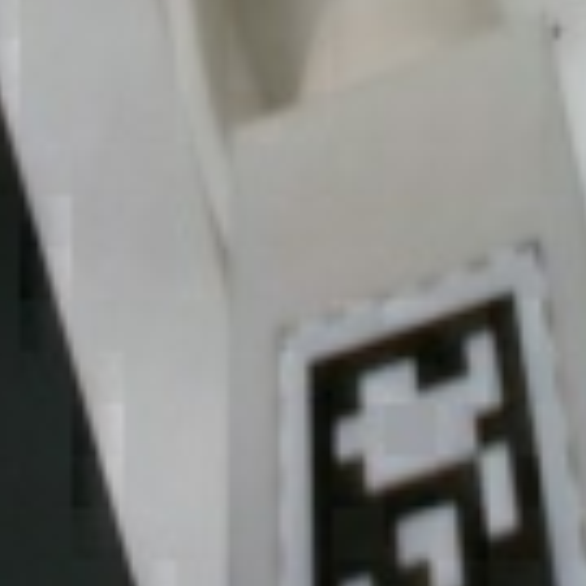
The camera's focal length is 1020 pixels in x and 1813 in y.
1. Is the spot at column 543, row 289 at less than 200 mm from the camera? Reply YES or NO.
YES
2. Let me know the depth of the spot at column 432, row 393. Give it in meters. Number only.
0.093
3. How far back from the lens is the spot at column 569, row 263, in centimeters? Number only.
9.5
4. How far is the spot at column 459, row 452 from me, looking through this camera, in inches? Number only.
3.5
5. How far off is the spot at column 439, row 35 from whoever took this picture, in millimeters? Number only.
135
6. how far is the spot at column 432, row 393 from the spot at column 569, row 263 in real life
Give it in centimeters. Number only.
1.5
